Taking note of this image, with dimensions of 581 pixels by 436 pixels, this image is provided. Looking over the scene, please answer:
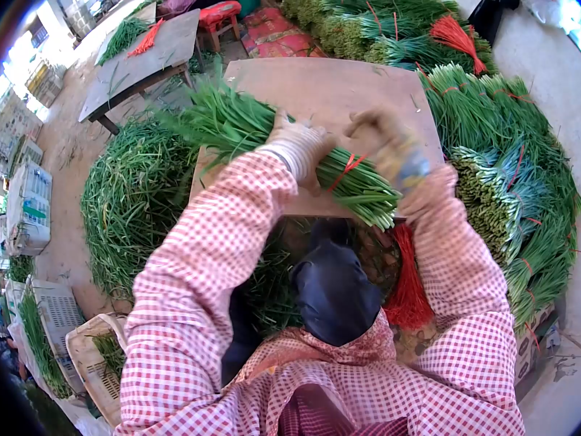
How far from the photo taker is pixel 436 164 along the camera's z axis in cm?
44.2

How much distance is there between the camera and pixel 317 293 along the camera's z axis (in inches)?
14.49

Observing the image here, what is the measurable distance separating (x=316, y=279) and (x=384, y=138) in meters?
0.254

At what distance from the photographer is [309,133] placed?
0.311m

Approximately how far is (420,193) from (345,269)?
0.198 meters

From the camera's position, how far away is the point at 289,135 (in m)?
0.298

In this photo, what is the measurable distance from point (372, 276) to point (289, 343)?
0.513m

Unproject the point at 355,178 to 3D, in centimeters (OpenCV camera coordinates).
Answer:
(10.2, -6.3, 33.8)

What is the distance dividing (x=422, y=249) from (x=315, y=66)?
0.558 m

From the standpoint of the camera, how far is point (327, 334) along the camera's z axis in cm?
35.2

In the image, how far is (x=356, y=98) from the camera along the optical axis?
0.489 meters

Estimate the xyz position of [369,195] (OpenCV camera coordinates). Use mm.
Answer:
(125, -36, 338)

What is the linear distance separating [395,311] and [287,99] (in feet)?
2.481

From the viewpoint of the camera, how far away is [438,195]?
21.9 centimetres

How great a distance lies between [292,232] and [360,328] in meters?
0.541

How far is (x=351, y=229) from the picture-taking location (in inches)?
32.16

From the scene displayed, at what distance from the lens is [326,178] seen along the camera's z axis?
1.197 ft

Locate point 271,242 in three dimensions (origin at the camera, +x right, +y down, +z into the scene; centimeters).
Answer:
(-7.0, 9.1, 82.4)
